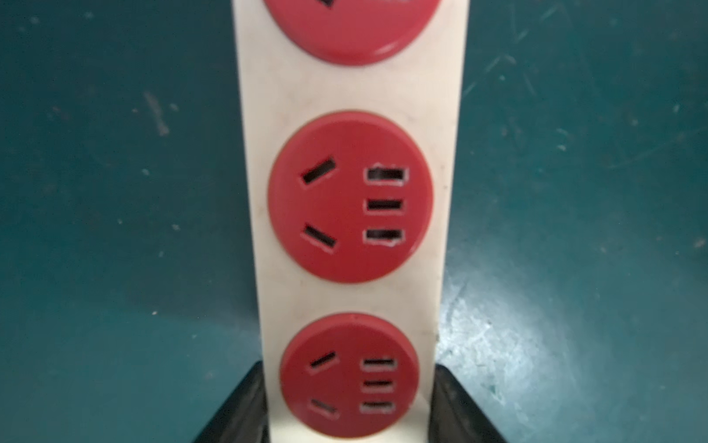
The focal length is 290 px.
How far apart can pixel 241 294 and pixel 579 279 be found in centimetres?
11.7

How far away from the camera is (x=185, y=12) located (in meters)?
0.08

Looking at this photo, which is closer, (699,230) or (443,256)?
(443,256)

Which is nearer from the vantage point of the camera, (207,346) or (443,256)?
(443,256)

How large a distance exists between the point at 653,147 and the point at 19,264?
0.20 meters

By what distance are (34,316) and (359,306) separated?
0.380ft

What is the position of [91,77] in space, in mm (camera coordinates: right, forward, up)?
(-73, 80, 37)

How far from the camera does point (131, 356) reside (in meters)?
0.11

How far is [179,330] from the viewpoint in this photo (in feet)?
0.34

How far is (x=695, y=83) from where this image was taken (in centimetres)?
8.6

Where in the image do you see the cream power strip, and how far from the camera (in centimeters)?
[350,94], 5.7 centimeters

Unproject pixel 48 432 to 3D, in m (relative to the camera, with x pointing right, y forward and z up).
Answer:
(-0.118, 0.115, -0.076)

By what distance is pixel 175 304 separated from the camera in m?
0.10

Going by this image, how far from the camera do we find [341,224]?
0.06 meters

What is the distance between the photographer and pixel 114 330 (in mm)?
103

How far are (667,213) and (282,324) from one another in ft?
0.41

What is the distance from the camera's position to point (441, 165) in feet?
0.20

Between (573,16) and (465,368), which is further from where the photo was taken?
(465,368)
